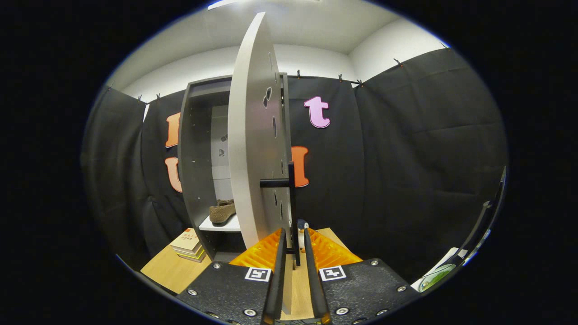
the depth at the point at <341, 206>? Answer: Along the camera's viewing axis, the point at <341, 206> is 90 cm out.
What's the depth of the point at <177, 228> in this frame? Answer: Judging by eye, the point at <177, 228> is 65 cm from the camera.
Say whether the point at <366, 116> sits closer to the lens than the point at <172, 157> does. Answer: No.
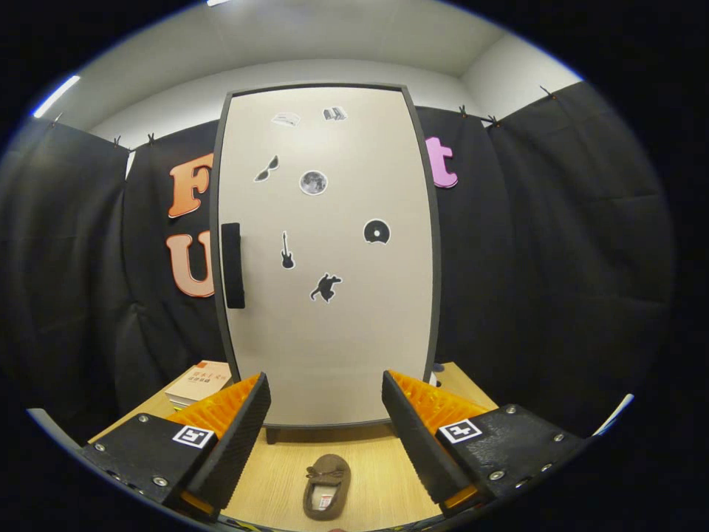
the depth at the point at <245, 236>? Answer: Along the camera's viewing axis, the point at <245, 236> is 33 cm out.
What's the depth of the point at <388, 202> in this frame? Answer: Judging by eye, the point at <388, 202> is 36 cm from the camera.
Say whether the point at <447, 342> sits closer to the lens than the point at <215, 374> does. Answer: No.
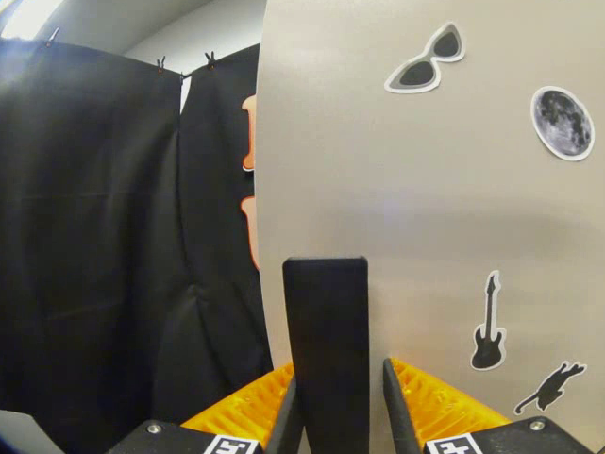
the depth at the black upright handle located at <327, 334>? Answer: Along the camera's viewing axis, the black upright handle located at <327, 334> is 11 cm out.
What's the depth of the moon located at <563, 123> in this frame? Answer: Judging by eye, the moon located at <563, 123> is 10 cm from the camera.
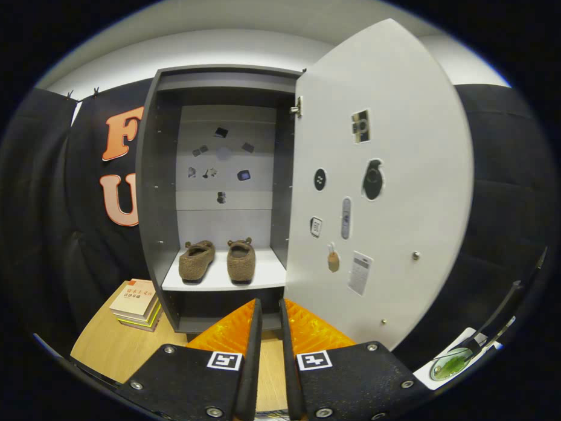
the depth at the cabinet located at <157, 175>? Answer: Along the camera's viewing axis, the cabinet located at <157, 175> is 42 cm out.
What's the depth of the point at <281, 108> in this frame? Answer: Judging by eye, the point at <281, 108> is 59 cm from the camera.
